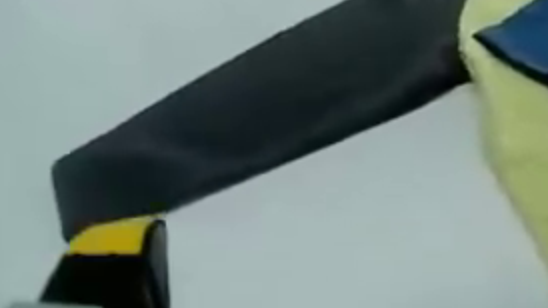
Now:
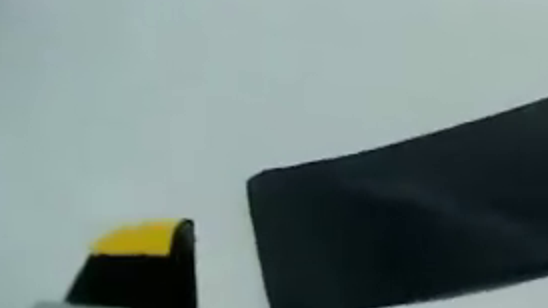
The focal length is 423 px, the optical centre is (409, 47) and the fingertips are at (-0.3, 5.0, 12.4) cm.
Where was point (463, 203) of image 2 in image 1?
[176, 146]
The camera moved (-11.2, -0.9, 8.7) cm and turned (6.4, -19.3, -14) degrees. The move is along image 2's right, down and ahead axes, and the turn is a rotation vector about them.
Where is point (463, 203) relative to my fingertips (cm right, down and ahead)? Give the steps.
In image 1: (176, 146)
Lens distortion: too large to triangulate
Depth by eye: about 19.9 cm
Right of the camera: about 2.7 cm
Down from the camera: about 7.7 cm
From the fingertips = (right, down, depth) - fingertips = (2.7, 7.7, 19.9) - (-0.3, 5.0, 12.4) = (3.0, 2.7, 7.5) cm
Would the fingertips close on that exact spot? no
